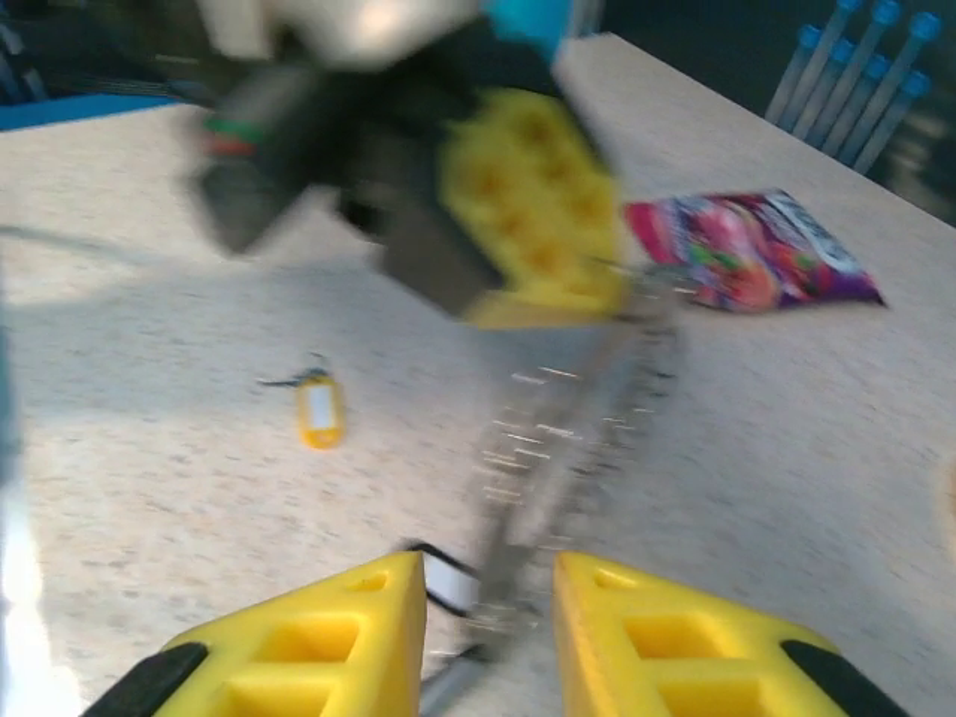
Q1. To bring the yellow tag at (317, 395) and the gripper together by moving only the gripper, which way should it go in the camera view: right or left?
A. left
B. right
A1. A. left

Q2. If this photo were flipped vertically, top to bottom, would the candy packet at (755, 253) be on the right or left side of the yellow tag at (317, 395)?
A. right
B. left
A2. A. right

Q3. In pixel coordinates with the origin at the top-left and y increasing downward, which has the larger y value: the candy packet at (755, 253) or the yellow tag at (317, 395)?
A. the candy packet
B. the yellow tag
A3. B. the yellow tag

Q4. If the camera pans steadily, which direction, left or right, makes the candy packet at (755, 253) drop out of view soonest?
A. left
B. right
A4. A. left

